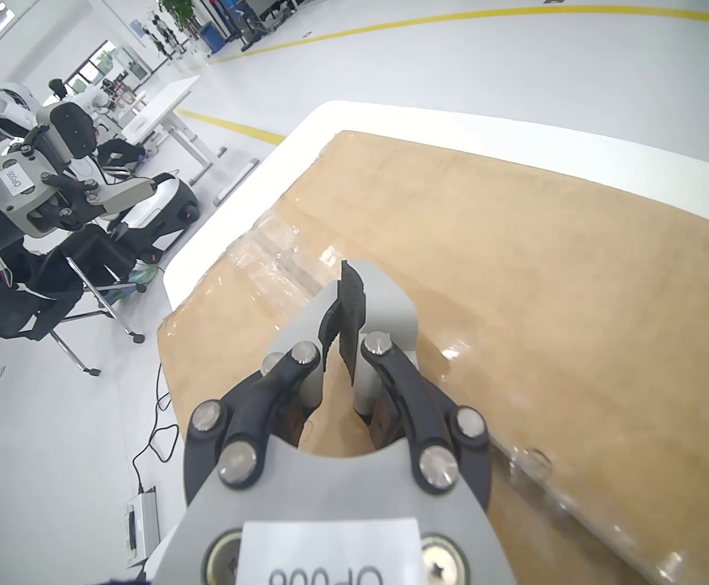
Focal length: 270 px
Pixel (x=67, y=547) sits 122.2 centimetres from the camera.
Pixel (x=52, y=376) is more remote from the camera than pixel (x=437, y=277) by 198.2 centimetres.
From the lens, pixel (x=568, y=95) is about 102.5 centimetres away.
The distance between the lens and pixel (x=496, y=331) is 10.5 centimetres.
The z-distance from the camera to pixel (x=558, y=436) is 8.3 centimetres.
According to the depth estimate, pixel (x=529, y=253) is 11.1 centimetres from the camera.
